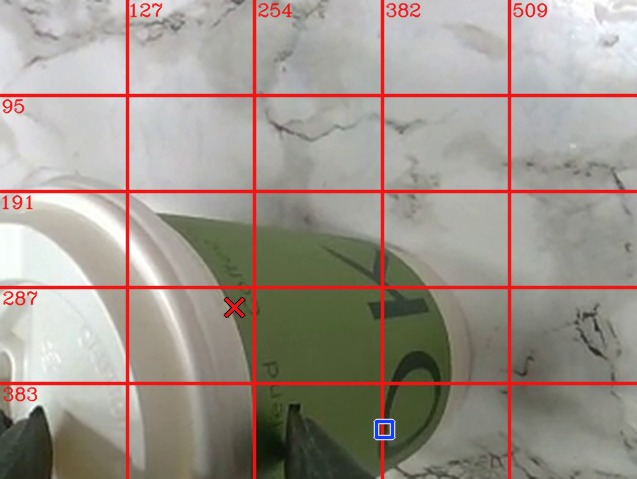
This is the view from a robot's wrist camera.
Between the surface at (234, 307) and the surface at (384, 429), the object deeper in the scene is the surface at (384, 429).
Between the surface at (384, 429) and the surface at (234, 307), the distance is 5.6 cm.
